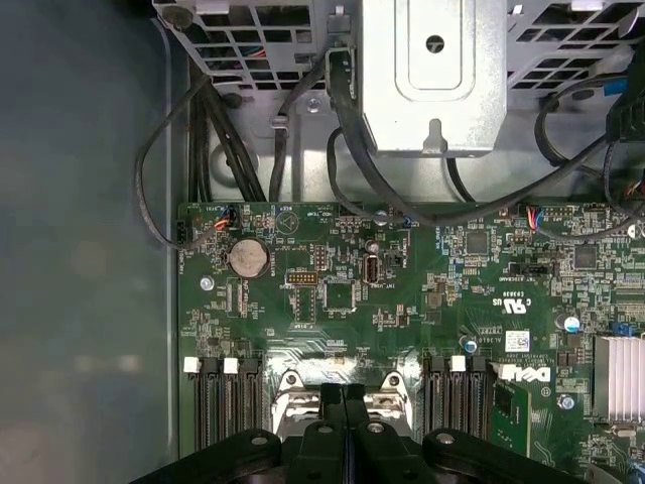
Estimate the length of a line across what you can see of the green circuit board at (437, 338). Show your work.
Real size ~ 22.5 cm
Edges: (179, 333), (593, 342)
Apparent size = sqrt((593 - 179)**2 + (342 - 333)**2) = 414 px
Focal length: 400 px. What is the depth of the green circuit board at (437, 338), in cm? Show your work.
Distance = focal length * real size / apparent size = 400 * 22.5 / 414 = 21.7 cm
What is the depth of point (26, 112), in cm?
10.6
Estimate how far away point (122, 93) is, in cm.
16.3
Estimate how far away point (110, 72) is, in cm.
15.4
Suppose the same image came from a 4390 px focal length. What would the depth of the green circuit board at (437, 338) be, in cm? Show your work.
Distance = focal length * real size / apparent size = 4390 * 22.5 / 414 = 238.6 cm
